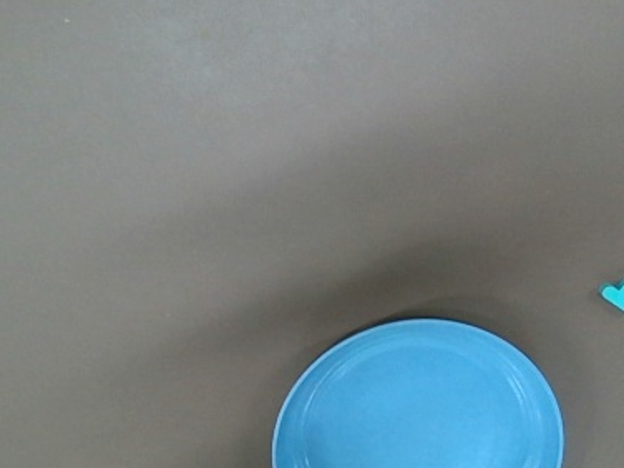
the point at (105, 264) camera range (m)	0.42
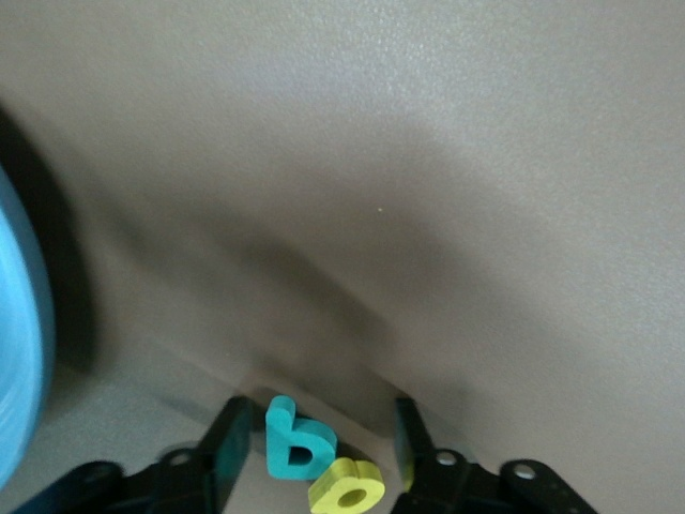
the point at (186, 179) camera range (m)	0.13
